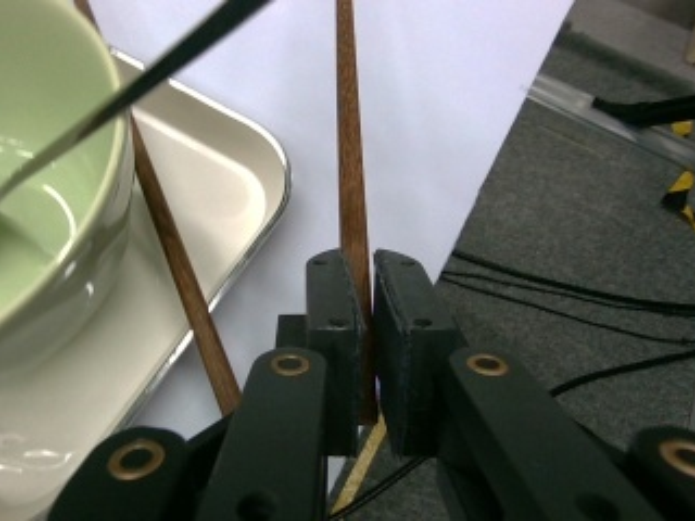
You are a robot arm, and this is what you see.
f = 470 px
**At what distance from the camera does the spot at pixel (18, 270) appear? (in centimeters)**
Approx. 13.8 cm

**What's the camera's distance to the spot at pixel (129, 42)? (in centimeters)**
Approx. 20.1 cm

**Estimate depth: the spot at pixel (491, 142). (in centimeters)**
Approx. 20.7 cm

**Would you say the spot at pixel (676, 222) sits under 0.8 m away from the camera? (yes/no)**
No

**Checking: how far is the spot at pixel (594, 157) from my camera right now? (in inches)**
Approx. 42.4 in

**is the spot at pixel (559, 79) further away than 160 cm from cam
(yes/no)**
No

